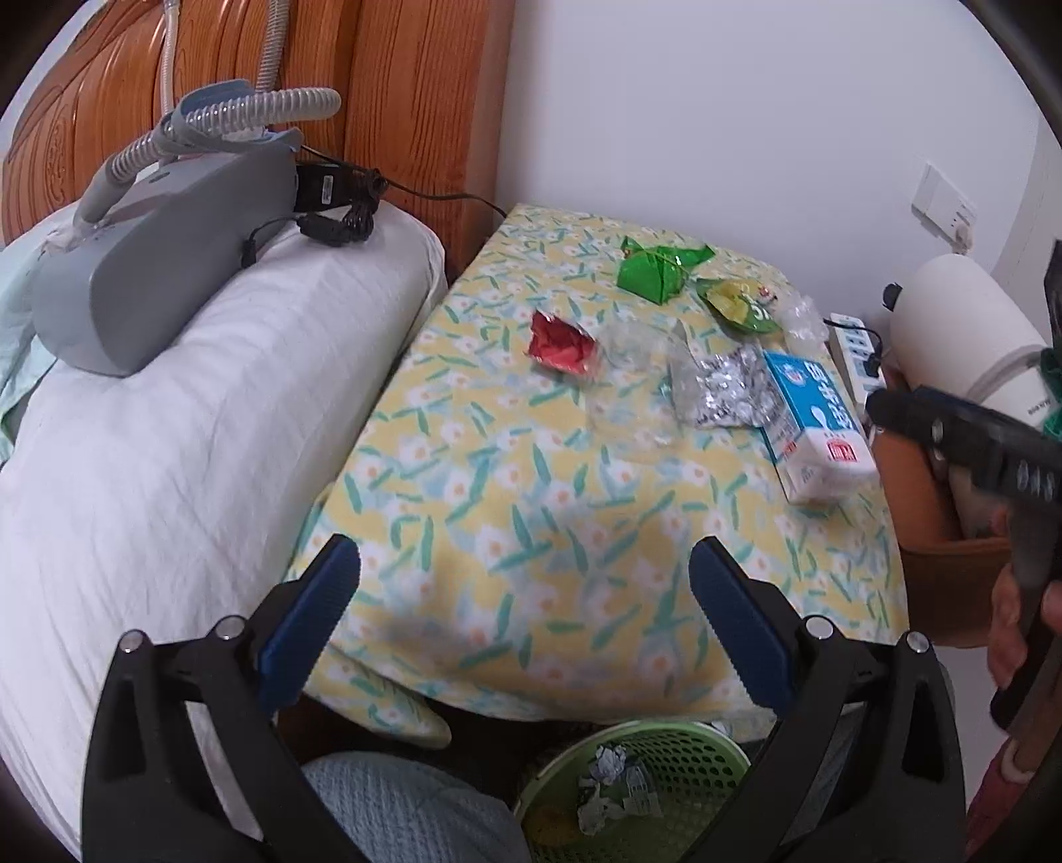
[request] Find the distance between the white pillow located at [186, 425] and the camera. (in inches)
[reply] It's 6.0 in away.
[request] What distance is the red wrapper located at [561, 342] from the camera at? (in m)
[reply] That's 0.256 m.
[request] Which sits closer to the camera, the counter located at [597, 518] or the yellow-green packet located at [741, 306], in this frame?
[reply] The counter sits closer.
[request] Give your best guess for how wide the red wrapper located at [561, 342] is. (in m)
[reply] The red wrapper located at [561, 342]: about 0.031 m.
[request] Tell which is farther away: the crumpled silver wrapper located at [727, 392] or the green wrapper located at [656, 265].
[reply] The green wrapper is the more distant one.
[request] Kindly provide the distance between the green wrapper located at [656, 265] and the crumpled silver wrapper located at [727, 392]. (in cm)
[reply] That's roughly 13.7 cm.
